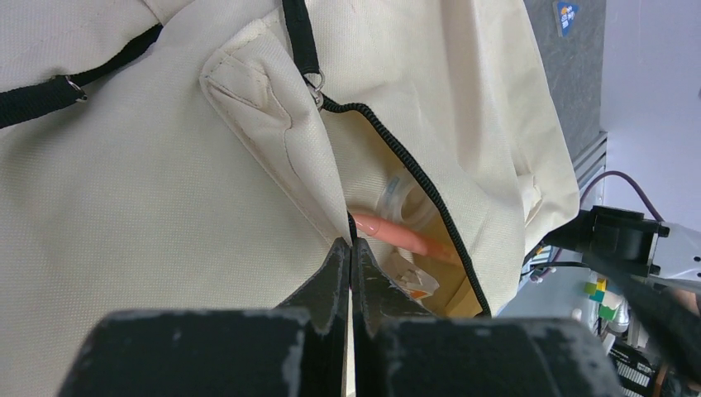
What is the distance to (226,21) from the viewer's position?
15.2 cm

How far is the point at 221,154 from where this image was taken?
15.4cm

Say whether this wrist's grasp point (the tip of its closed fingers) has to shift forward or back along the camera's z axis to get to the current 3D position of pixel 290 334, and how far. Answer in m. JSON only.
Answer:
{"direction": "back", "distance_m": 0.116}

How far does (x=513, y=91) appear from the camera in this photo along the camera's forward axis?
0.265 m

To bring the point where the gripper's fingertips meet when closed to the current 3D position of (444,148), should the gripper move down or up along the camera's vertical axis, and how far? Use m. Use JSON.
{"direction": "up", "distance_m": 0.042}

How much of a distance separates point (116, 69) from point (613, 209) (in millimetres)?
542

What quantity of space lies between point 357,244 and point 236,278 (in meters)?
0.067

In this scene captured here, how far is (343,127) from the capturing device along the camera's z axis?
161 mm

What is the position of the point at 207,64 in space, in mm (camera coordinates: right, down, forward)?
(-59, -53, 140)

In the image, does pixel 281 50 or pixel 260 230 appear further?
pixel 260 230

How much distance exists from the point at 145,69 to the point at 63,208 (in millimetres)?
62

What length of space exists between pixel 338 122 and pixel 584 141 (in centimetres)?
63.4

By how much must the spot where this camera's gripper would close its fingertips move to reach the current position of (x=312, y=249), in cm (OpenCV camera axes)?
(-2.0, 0.6, 2.9)

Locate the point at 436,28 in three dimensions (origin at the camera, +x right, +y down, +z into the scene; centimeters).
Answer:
(4.2, -9.0, 18.7)

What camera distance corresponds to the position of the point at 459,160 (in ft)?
0.599

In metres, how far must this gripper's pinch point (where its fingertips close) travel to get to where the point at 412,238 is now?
0.051

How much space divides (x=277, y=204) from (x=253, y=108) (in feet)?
0.163

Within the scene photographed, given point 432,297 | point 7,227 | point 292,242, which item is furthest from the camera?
point 432,297

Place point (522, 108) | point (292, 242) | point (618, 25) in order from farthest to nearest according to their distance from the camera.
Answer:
point (618, 25) → point (522, 108) → point (292, 242)

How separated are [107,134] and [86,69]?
0.093 feet

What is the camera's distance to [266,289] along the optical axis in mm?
170

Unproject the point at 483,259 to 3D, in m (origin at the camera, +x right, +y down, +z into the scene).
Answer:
(0.059, 0.027, 0.165)

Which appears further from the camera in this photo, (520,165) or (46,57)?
(520,165)

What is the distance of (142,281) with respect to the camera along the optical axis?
146 millimetres

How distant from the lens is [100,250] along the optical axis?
139mm

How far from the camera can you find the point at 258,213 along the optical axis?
0.541 ft

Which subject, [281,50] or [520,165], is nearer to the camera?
[281,50]
